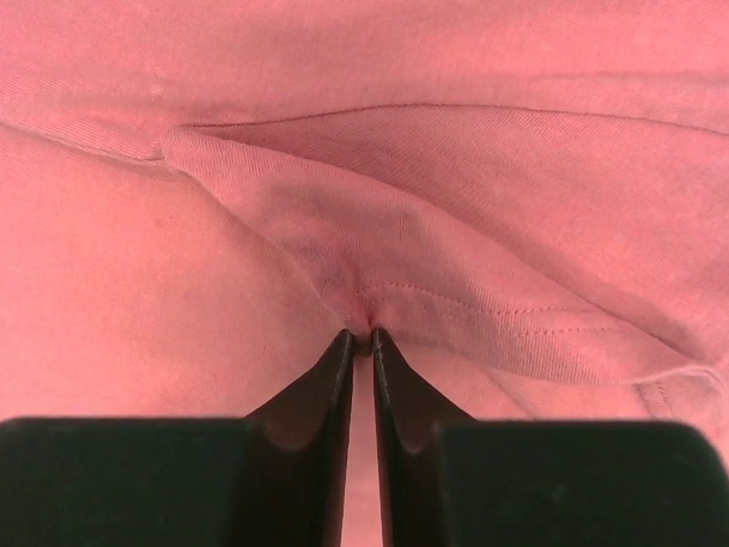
the point at (127, 413) further from lens than the point at (339, 368)
(yes/no)
Yes

the point at (445, 196) further than 330 mm from cam
(yes/no)
No

Check which of the point at (425, 72) and the point at (544, 391) is farther from the camera.
The point at (544, 391)

Estimate the real-world distance between the point at (339, 368) and the point at (544, 391). Measure in mm. No need to be exact.
Roughly 85 mm

What is the distance between the camera and the point at (287, 183), in mm? No need to be exact.
Roughly 139 mm

